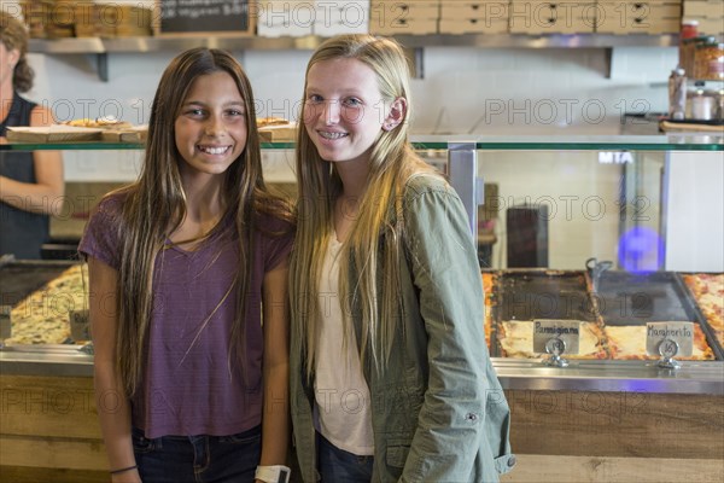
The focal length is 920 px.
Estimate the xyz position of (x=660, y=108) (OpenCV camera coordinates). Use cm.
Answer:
(158, -70, 483)

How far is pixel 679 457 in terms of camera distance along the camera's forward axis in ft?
6.56

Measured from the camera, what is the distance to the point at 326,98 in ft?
5.41

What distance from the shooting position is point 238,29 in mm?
4719

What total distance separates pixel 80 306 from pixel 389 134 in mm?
984

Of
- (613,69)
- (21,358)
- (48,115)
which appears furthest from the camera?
(613,69)

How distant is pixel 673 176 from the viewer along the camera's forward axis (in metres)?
2.74

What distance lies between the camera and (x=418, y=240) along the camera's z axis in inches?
61.2

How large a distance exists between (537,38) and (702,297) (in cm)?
237

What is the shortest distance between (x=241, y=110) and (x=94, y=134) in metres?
0.47

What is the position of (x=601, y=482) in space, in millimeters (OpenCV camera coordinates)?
(530, 533, 2027)

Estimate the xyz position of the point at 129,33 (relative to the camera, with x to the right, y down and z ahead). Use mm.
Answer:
(-1198, -1074, 4723)

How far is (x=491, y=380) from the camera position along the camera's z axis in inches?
67.1

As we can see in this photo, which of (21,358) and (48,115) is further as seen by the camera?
(48,115)

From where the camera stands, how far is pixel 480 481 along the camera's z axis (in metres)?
1.65

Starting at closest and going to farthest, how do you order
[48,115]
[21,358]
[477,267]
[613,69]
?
[477,267] → [21,358] → [48,115] → [613,69]

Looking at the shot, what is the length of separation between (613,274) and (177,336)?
4.04 feet

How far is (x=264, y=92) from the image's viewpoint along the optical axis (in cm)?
504

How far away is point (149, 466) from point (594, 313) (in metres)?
1.10

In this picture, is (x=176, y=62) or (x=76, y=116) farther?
(x=76, y=116)

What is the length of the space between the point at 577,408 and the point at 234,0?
334 centimetres

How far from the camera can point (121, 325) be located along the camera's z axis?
1.80 metres

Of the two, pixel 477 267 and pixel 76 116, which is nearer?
pixel 477 267
